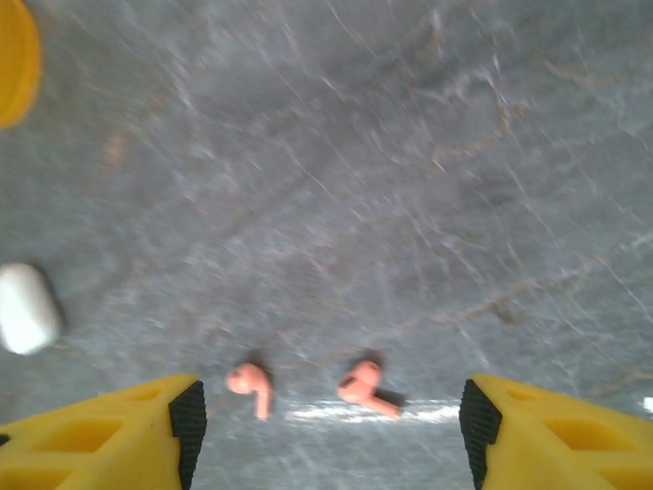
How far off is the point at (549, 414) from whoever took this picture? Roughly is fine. Close to 7 cm.
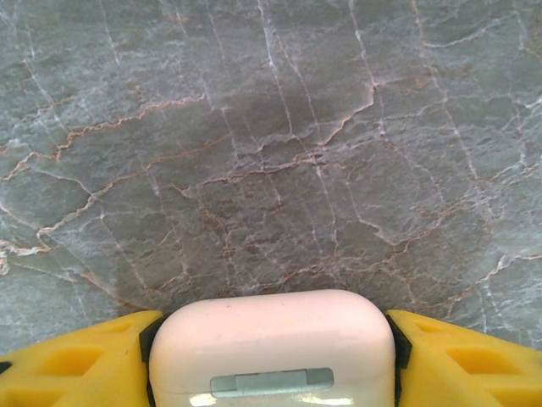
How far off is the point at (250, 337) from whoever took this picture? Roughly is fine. Close to 7 cm.
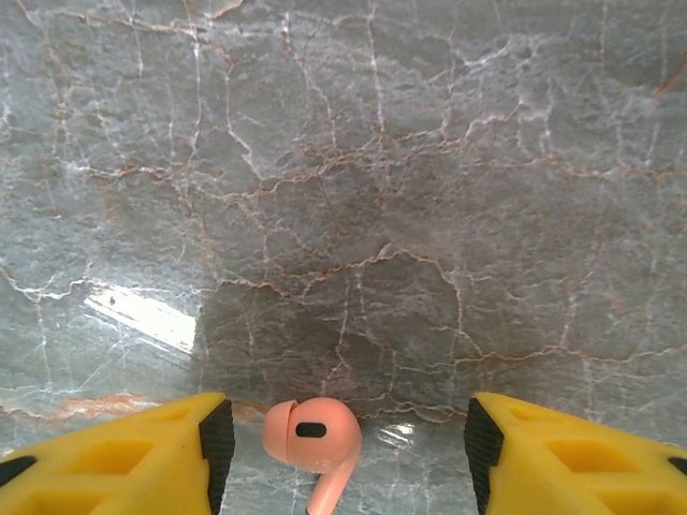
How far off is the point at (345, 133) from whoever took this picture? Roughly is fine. Close to 9 cm.
